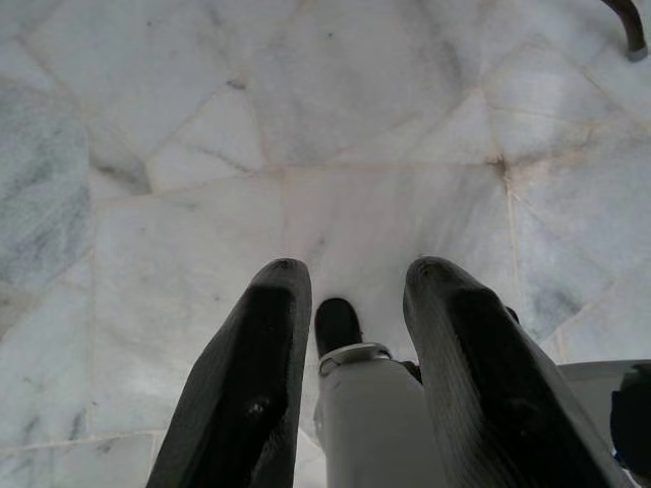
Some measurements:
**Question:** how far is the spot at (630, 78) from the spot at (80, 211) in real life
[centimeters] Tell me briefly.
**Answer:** Best guess: 98.1 cm.

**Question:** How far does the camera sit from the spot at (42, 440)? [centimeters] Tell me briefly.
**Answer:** The camera is 66.5 cm from the spot at (42, 440).

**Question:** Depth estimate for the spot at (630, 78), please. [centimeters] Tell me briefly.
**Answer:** About 72.5 cm from the camera.

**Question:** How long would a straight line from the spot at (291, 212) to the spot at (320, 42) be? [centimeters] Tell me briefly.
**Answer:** My estimate is 30.9 cm.

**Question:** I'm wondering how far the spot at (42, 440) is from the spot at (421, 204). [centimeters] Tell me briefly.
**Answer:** Close to 73.0 cm.

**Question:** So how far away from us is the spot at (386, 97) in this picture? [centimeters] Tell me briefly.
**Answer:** 71.7 cm.

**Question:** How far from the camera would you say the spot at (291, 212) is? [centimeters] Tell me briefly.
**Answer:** It's roughly 69.6 cm from the lens.

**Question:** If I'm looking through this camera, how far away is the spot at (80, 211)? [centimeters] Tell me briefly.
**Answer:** Looks like 70.1 cm.

